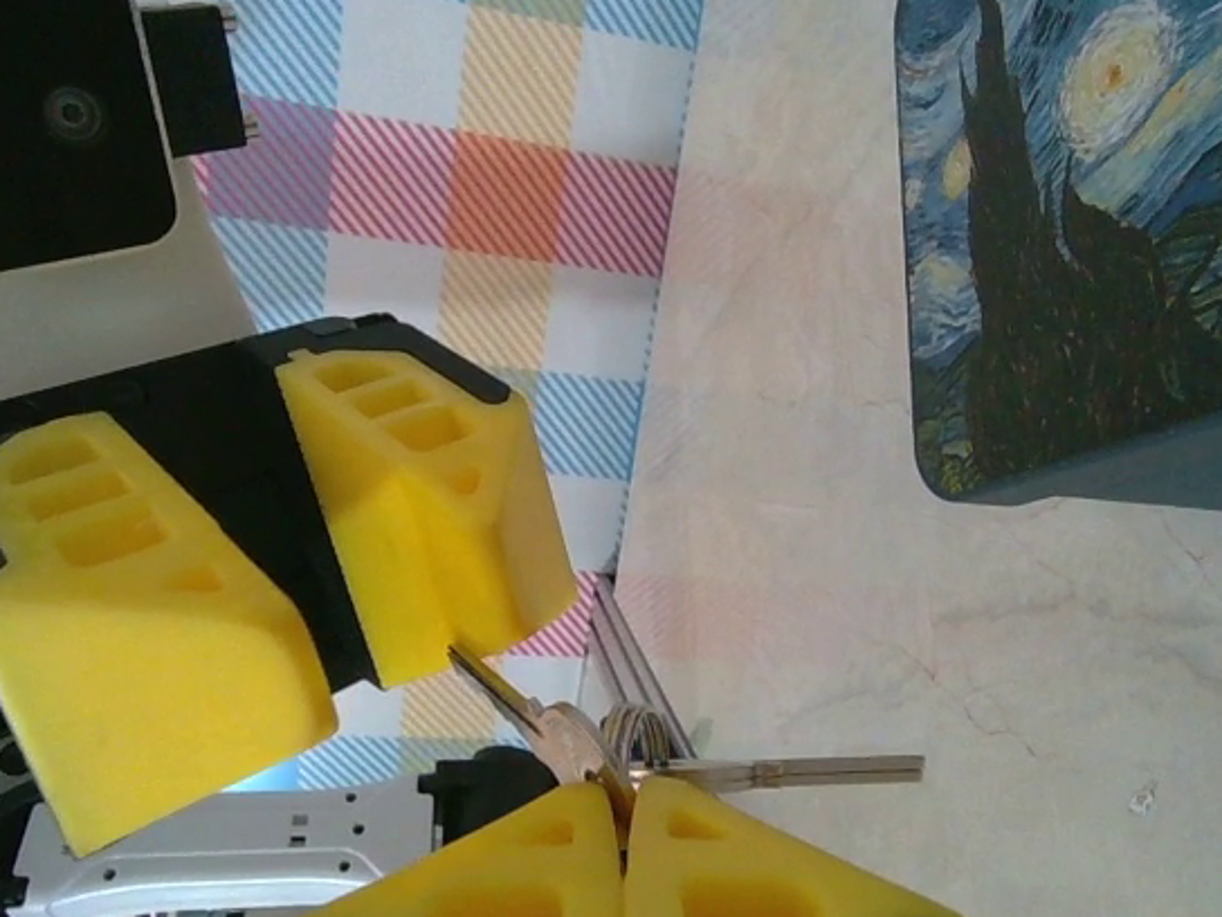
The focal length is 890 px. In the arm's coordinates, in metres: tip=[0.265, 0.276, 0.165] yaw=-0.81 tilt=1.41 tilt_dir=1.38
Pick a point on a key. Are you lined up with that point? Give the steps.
Key: pixel (555, 740)
Going straight down, the gripper lands: right of the image
Gap right in the image ≈ -0.007 m
Gap up in the image ≈ 0.010 m
Image right, in the arm's axes = (cos(yaw), sin(yaw)) = (cos(-0.81), sin(-0.81)) = (0.689, -0.724)
Image up, in the arm's axes = (-sin(yaw), cos(yaw)) = (0.724, 0.689)
Move = gap right · image right + gap up · image up = -0.007 · (0.689, -0.724) + 0.010 · (0.724, 0.689) = (0.002, 0.012) m
Goal = tip + move = (0.265, 0.276) + (0.002, 0.012) = (0.267, 0.288) m
Length of the move = √(0.002² + 0.012²) = 0.012 m
Lined up (within 0.02 m)? 0.012 < 0.02, so yes
